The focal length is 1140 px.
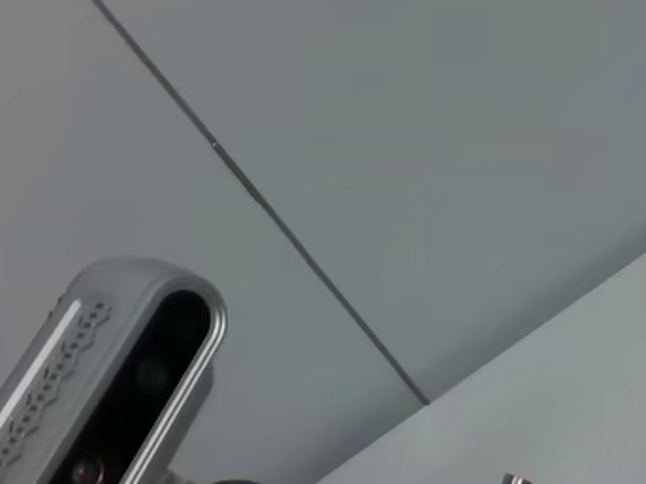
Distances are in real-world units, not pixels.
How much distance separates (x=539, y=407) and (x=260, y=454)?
0.18m

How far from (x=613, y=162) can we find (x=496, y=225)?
0.08 m

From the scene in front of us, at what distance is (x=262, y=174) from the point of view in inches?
25.52

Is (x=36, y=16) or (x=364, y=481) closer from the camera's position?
(x=36, y=16)

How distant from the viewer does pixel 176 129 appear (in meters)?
0.63

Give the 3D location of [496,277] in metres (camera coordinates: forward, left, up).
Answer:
(0.700, -0.107, -0.022)

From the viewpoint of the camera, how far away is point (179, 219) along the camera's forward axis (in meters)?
0.65

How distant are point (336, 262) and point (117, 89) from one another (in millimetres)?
160

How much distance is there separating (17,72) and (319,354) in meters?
0.24

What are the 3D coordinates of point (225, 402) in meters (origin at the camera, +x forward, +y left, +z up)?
(0.704, 0.059, -0.097)

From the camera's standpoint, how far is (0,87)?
60.6 cm

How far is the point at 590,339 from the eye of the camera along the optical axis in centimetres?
66.0

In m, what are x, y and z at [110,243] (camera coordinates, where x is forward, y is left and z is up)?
(0.650, 0.117, -0.001)

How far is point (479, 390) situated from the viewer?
687 millimetres

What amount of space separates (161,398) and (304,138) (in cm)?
43.8

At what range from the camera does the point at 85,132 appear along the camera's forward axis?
0.62 meters

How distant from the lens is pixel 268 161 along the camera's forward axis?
0.65 meters

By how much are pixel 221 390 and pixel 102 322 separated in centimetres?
48.9

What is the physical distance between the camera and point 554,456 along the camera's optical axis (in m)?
0.60
